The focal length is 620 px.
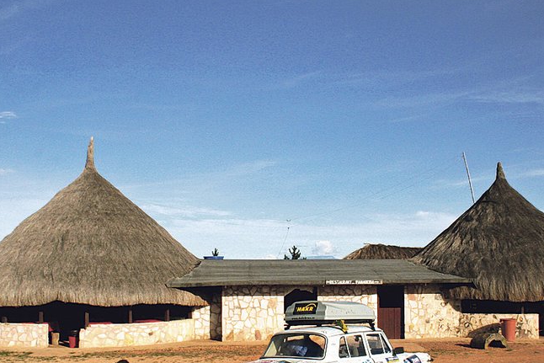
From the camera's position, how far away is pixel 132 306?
2714cm

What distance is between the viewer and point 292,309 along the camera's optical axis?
15.0 m

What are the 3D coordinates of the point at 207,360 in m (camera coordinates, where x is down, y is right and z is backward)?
(6.28, -2.26, -21.20)

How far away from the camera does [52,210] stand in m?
29.5

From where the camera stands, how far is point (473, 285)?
90.3 ft

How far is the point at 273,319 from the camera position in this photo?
88.6 ft

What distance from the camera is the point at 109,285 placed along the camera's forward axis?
2532 cm

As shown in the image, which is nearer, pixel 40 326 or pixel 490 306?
pixel 40 326

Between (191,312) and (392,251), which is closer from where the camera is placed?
(191,312)

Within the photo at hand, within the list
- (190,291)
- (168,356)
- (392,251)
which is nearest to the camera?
(168,356)

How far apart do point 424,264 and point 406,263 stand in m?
1.05

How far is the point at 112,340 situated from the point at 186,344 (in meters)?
3.09

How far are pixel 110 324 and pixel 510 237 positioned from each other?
1891 centimetres

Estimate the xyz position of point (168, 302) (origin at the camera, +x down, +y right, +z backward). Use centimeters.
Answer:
(520, -445, -2609)

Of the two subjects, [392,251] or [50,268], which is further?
[392,251]

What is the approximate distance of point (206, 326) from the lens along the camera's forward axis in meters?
28.0

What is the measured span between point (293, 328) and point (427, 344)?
574 inches

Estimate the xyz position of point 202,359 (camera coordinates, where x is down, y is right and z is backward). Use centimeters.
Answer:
(634, -248, -2162)

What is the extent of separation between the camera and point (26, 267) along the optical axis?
25.8m

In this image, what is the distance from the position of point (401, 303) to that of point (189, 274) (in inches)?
390

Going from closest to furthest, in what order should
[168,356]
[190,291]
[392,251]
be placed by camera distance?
[168,356] → [190,291] → [392,251]

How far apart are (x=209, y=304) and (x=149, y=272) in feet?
10.6

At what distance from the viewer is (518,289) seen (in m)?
26.6
